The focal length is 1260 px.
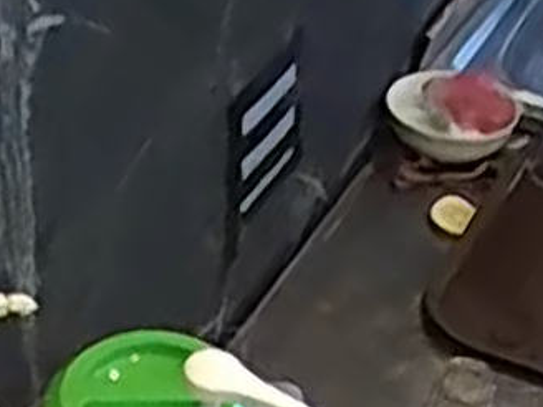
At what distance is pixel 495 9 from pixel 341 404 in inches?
25.81

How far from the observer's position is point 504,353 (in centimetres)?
114.2

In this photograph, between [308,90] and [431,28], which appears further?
[431,28]

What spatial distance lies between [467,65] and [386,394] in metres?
0.58

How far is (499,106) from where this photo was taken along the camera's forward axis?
55.89 inches

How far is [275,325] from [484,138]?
1.266ft

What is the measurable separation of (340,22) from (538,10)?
455 mm

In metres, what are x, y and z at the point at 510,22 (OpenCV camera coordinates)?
(0.300, -0.227, 1.576)

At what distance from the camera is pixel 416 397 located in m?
1.09

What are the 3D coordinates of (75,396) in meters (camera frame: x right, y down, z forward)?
(-0.122, 0.120, 0.786)

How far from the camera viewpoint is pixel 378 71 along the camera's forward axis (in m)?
1.33

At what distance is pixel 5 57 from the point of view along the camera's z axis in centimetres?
70.6

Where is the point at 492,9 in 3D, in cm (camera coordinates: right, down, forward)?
(27.2, -23.9, 154.6)

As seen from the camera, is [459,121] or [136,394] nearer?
[136,394]

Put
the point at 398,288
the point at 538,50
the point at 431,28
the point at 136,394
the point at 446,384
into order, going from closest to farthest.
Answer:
the point at 136,394 < the point at 446,384 < the point at 398,288 < the point at 431,28 < the point at 538,50

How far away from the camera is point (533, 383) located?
1.13 m

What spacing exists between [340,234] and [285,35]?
29.9cm

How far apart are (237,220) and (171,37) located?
0.23 m

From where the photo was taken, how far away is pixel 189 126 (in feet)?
3.17

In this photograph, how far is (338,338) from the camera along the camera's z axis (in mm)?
1154

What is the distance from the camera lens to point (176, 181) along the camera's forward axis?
97.7 cm

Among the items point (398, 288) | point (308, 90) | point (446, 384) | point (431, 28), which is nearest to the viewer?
point (446, 384)

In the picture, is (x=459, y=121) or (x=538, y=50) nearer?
(x=459, y=121)
